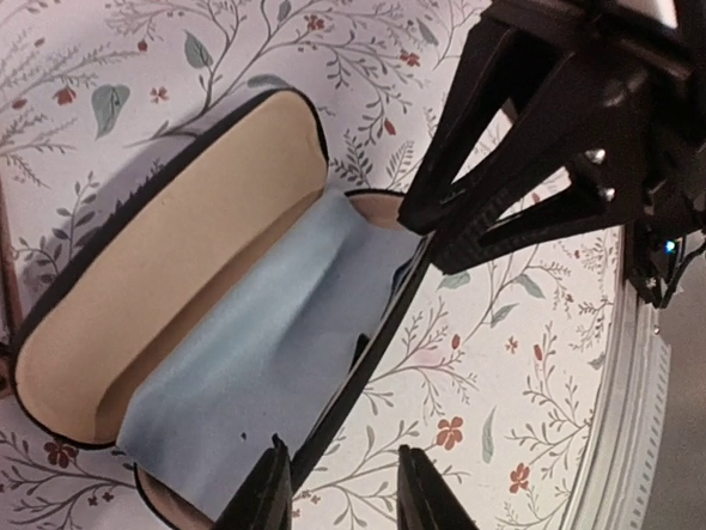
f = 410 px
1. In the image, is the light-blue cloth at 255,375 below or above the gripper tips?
above
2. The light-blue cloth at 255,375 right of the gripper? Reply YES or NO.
NO
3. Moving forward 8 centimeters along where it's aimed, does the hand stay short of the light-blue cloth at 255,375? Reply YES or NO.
NO
